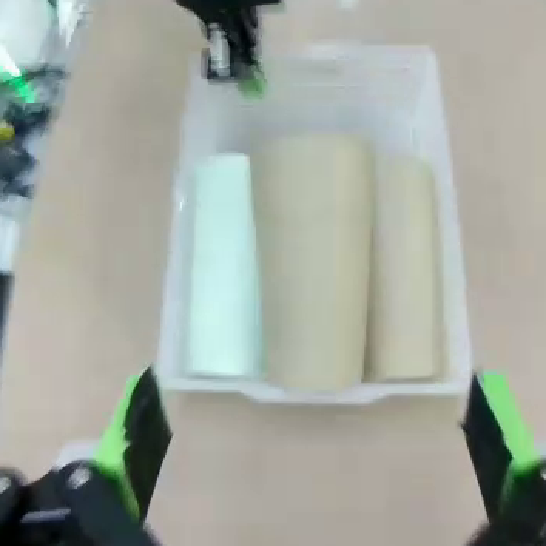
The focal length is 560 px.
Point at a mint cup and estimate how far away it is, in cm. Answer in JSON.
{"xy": [227, 264], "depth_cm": 38.3}
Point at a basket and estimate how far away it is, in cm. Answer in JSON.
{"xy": [312, 77], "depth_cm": 48.7}
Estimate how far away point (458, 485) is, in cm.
38.6
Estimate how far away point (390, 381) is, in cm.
37.6
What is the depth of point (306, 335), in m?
0.334
